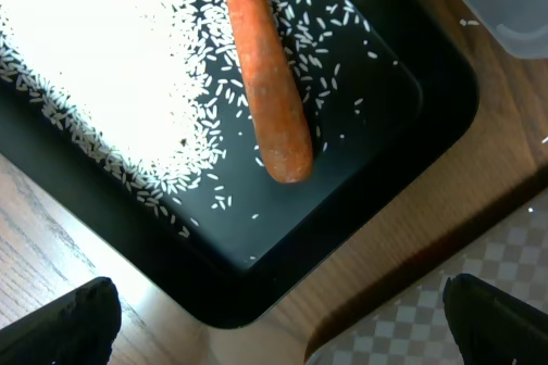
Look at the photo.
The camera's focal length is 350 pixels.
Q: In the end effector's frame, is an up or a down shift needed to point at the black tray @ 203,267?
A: Down
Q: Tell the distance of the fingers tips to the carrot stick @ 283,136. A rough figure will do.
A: 10 cm
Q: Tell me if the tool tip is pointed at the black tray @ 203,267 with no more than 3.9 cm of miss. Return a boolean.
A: False
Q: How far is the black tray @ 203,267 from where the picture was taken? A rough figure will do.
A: 22 cm
